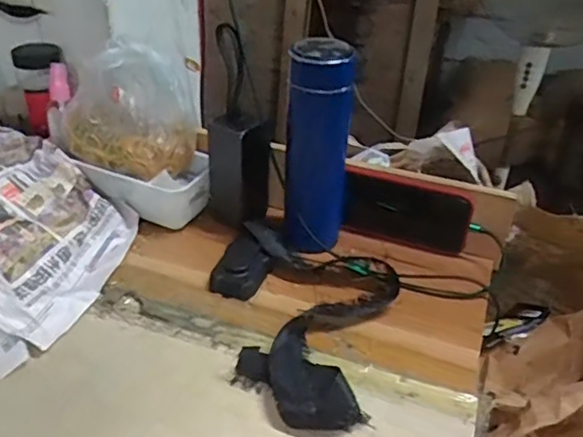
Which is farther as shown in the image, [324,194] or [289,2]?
[289,2]

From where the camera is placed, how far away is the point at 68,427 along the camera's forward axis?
47.3 cm

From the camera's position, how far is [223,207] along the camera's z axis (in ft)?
2.220

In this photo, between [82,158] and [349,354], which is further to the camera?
[82,158]

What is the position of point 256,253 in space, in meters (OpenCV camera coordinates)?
(-0.037, 0.037, 0.616)

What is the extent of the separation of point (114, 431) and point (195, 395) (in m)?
0.071

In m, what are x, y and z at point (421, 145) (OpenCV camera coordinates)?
(0.245, -0.138, 1.096)

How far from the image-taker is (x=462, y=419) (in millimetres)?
487

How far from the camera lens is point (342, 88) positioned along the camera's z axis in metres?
0.543

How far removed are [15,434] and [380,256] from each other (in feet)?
1.290

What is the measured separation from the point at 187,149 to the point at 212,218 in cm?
8.6

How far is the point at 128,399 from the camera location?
500mm

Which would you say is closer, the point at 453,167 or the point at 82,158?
the point at 82,158

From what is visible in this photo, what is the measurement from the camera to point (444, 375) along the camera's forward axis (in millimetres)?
521

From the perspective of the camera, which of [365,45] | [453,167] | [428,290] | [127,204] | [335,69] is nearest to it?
[335,69]

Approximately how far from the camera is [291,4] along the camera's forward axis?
185.1 cm

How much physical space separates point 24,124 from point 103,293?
295 mm

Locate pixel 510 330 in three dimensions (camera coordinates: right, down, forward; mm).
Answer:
(250, 128, 661)

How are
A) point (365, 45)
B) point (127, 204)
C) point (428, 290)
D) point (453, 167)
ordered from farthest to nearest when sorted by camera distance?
point (365, 45)
point (453, 167)
point (127, 204)
point (428, 290)

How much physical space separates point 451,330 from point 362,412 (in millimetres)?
137

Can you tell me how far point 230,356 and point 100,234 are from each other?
0.214 metres

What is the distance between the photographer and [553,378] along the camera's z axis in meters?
0.582

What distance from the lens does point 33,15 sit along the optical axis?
0.693 meters
